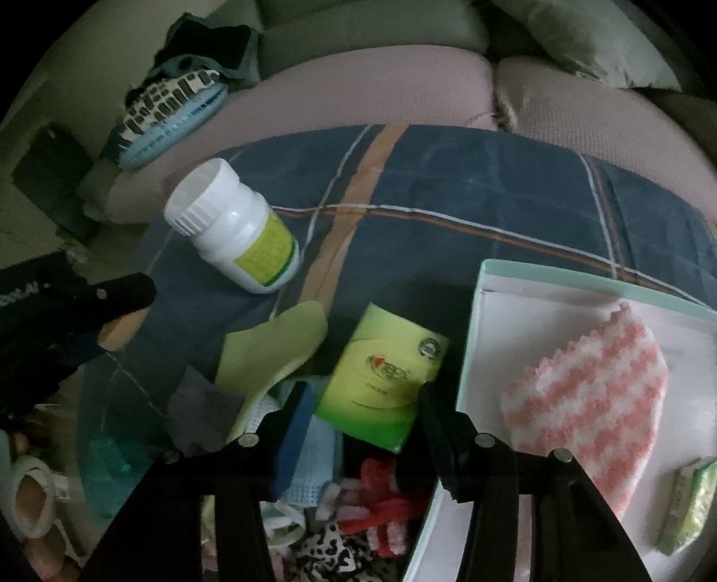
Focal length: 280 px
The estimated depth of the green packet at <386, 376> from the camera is 0.13m.
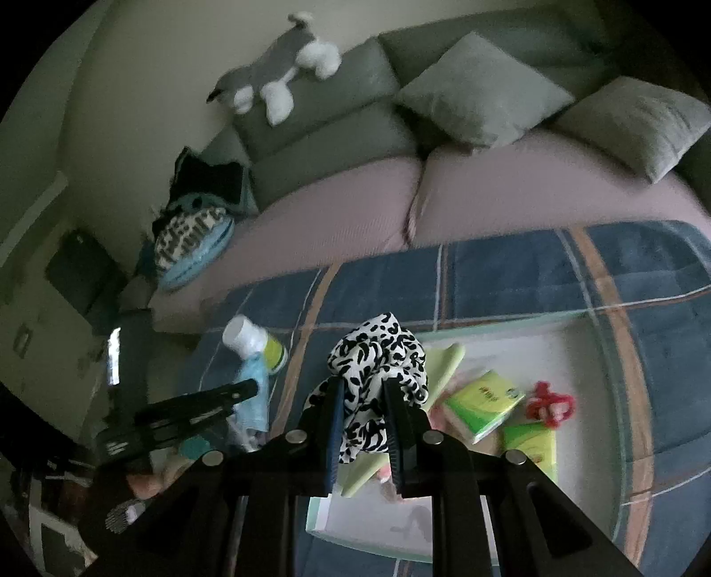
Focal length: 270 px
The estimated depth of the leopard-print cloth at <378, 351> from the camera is 0.13m.
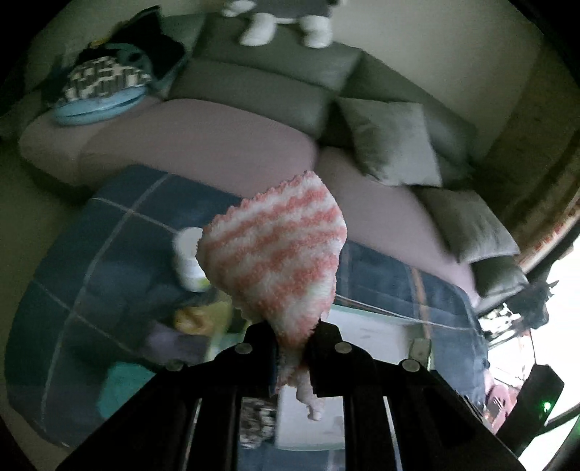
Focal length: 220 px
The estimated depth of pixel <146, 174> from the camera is 0.42m.
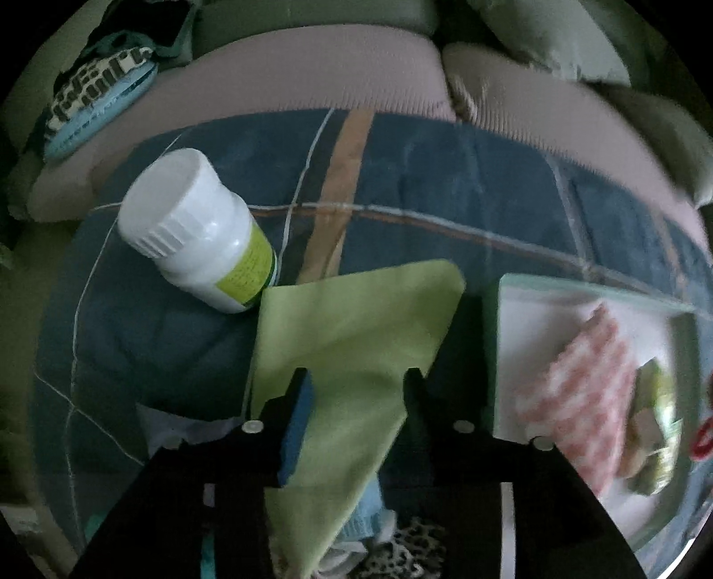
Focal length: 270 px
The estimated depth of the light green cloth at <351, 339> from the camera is 0.15m.
